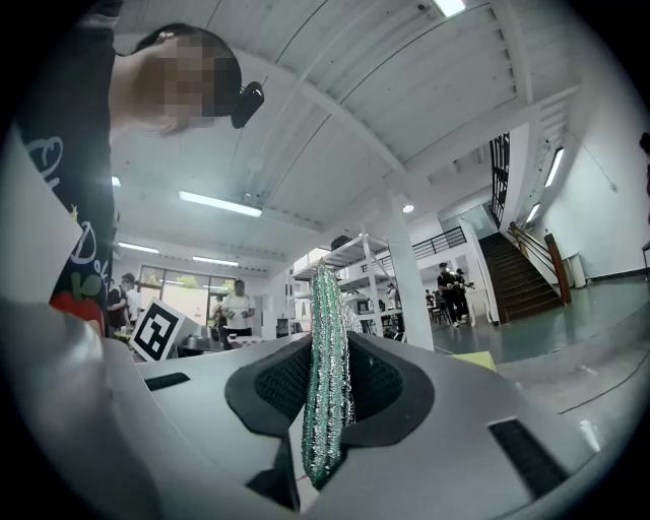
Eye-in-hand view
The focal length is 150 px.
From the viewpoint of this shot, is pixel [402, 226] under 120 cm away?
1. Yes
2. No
2.

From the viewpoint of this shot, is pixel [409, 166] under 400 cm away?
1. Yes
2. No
1.

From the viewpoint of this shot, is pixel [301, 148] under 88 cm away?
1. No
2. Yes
1.

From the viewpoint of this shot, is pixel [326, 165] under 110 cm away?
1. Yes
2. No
2.

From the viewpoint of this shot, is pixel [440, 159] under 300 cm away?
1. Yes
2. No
1.

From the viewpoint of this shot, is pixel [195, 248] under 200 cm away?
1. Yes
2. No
2.

